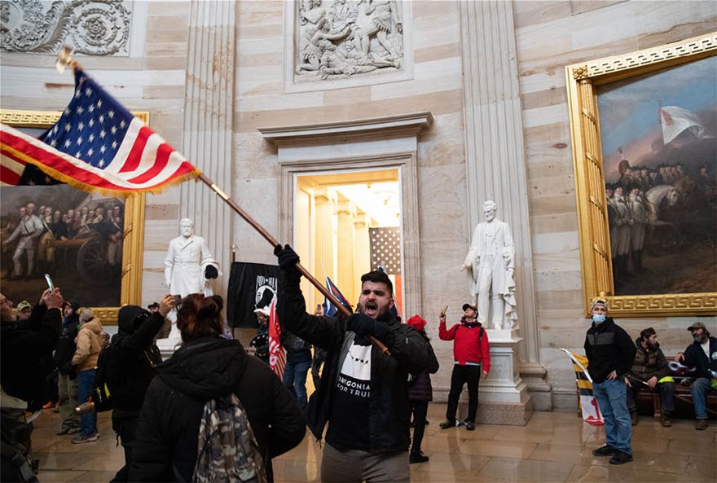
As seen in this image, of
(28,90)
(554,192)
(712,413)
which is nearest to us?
(712,413)

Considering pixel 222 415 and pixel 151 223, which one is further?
pixel 151 223

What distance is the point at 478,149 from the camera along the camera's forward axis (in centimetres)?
1005

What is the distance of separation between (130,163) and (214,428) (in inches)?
96.2

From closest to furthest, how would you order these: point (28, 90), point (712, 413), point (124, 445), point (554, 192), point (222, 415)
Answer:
point (222, 415) → point (124, 445) → point (712, 413) → point (554, 192) → point (28, 90)

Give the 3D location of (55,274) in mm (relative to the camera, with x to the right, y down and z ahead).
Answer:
(-6507, 701, 11227)

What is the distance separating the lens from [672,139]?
8.87 metres

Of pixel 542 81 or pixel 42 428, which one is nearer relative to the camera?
pixel 42 428

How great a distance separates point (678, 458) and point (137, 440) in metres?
5.79

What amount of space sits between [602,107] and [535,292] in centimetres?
362

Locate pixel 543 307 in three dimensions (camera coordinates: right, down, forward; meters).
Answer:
(3.32, 1.19, 9.40)

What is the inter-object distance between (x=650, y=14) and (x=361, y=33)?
5641 mm

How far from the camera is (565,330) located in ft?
30.1

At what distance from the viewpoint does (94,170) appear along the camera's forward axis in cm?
378

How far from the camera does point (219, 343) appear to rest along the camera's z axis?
243cm

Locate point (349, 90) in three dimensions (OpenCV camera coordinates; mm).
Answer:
(-185, -3260, 11297)

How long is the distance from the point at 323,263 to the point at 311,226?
1.22 m

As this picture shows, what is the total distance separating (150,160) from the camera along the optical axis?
3.95 meters

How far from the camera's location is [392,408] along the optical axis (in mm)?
2803

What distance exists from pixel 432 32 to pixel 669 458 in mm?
8811

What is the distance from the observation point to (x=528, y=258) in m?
9.41

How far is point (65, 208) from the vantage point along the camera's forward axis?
11.3 meters

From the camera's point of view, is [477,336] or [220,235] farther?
[220,235]
